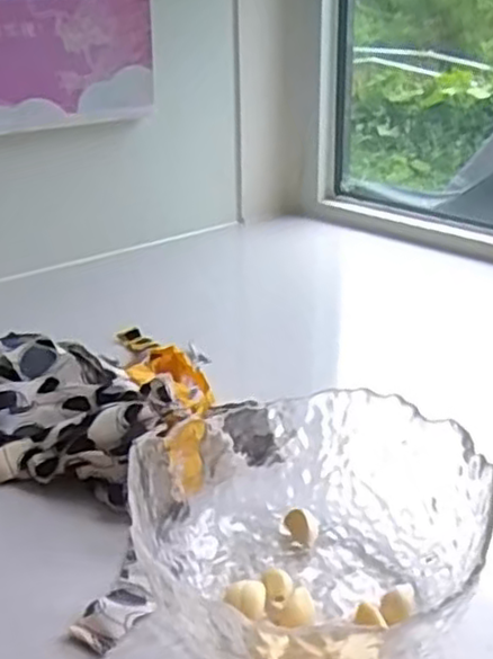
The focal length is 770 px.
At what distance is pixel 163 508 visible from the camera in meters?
0.465

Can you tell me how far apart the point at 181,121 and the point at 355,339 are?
15.72 inches

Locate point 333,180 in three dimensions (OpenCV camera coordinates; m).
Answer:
(0.134, -0.228, 1.192)

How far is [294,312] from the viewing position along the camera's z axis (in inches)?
44.79

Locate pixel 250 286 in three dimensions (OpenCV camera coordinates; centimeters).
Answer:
(0.6, -6.2, 112.4)

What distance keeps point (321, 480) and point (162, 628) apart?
0.142 meters

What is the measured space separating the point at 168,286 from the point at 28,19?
1.282ft

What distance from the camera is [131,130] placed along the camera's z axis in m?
0.983

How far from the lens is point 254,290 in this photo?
44.29 inches

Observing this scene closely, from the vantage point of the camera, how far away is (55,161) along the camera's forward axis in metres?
0.939

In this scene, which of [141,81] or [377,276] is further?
[377,276]

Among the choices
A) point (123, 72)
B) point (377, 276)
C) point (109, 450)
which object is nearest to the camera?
point (109, 450)

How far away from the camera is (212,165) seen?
3.572 feet

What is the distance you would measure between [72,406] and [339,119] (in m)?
0.777

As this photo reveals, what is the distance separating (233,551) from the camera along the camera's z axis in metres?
0.470

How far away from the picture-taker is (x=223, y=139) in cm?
109.7

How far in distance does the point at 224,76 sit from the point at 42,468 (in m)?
0.714

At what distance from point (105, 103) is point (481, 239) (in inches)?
20.11

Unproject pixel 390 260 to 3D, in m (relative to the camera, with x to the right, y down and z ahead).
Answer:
(0.203, -0.097, 1.099)

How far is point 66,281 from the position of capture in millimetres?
1006

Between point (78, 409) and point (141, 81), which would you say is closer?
point (78, 409)

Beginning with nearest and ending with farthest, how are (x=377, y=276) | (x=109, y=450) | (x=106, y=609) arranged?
(x=106, y=609) → (x=109, y=450) → (x=377, y=276)
